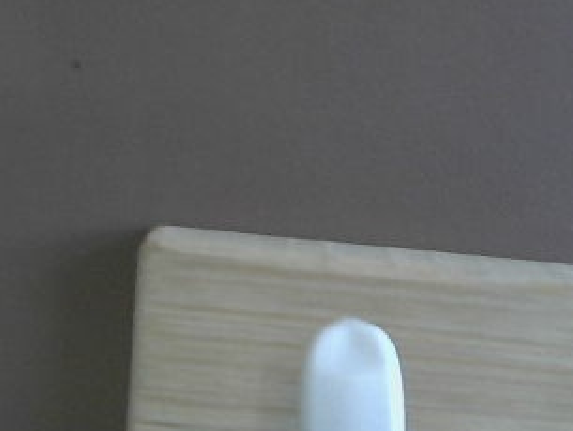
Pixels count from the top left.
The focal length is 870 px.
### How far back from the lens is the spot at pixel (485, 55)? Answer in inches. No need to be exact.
around 8 in

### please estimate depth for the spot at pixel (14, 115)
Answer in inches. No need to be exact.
around 8 in

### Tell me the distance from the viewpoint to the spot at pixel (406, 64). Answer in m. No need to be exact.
around 0.20 m

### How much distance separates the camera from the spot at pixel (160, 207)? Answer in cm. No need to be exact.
around 21 cm

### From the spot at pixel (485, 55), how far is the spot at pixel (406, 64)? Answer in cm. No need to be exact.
around 2 cm

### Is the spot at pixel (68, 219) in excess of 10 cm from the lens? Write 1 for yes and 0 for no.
1

